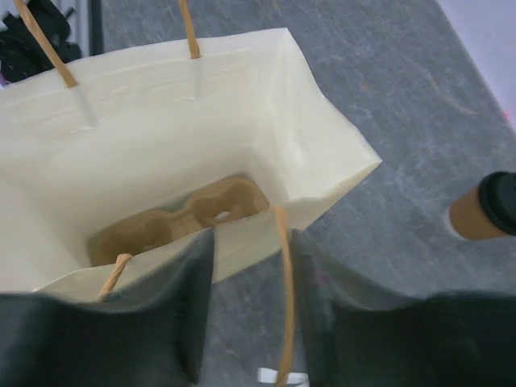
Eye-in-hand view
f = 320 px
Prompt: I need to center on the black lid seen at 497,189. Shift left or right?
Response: right

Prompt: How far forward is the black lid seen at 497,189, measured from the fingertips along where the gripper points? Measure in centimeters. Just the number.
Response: 17.7

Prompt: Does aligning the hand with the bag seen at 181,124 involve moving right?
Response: No

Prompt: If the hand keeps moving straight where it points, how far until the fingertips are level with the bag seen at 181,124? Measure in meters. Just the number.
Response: 0.134

